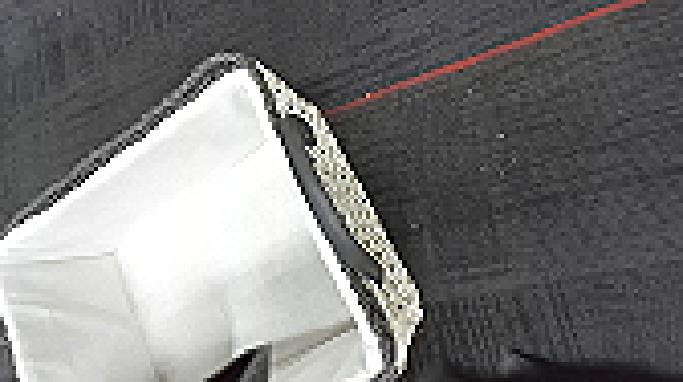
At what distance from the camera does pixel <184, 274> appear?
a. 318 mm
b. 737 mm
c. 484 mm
c
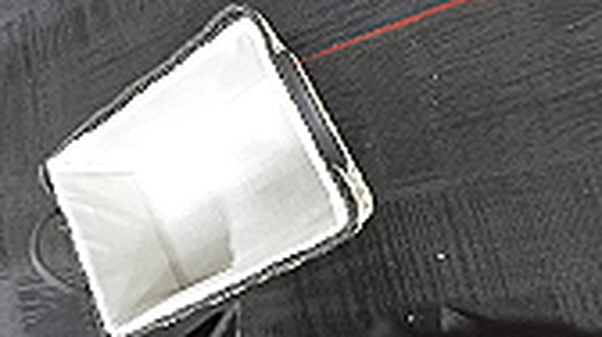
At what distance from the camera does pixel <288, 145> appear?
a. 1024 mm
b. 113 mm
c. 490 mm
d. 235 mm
c
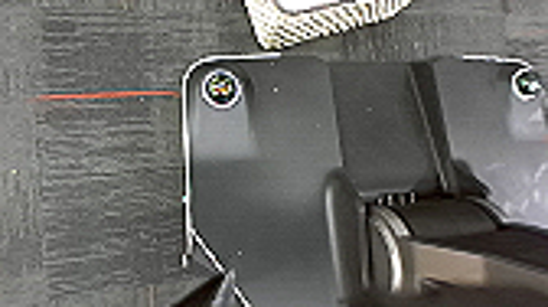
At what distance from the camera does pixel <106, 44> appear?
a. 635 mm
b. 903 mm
a
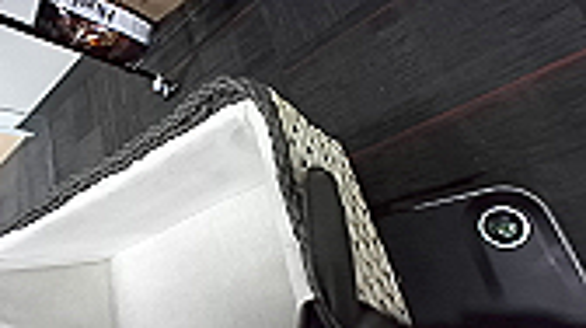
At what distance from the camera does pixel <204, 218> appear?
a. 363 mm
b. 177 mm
a
